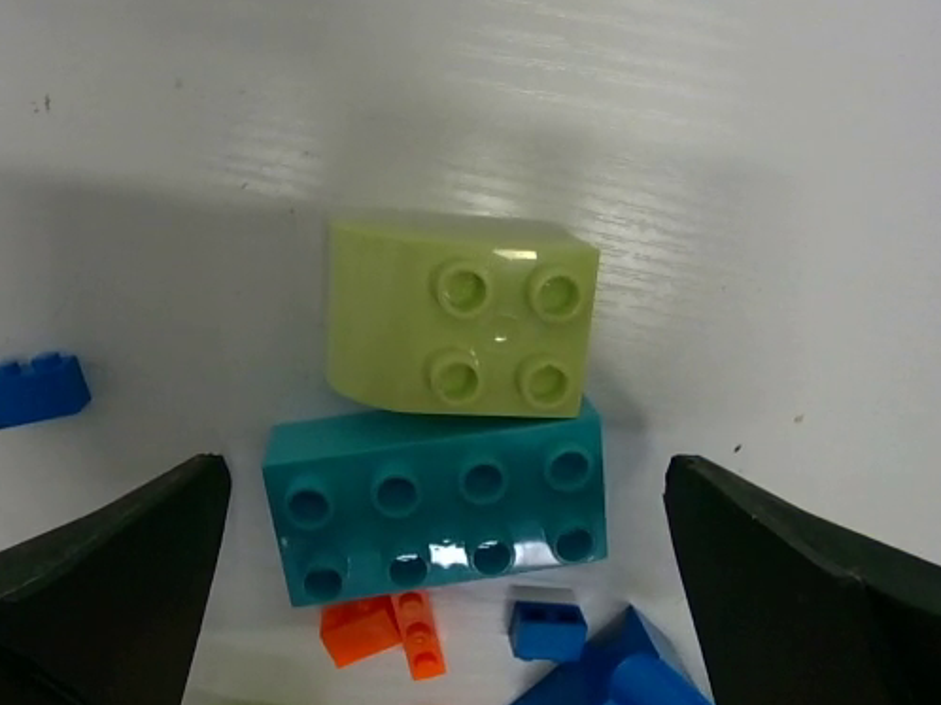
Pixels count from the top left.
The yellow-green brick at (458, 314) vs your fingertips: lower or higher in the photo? The yellow-green brick at (458, 314) is higher in the photo.
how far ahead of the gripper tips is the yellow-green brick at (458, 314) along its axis 0.3 inches or so.
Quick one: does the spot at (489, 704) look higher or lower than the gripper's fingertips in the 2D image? The spot at (489, 704) is lower in the 2D image.
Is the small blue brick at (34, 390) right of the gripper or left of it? Going by the photo, left.
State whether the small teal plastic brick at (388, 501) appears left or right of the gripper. Looks like left.
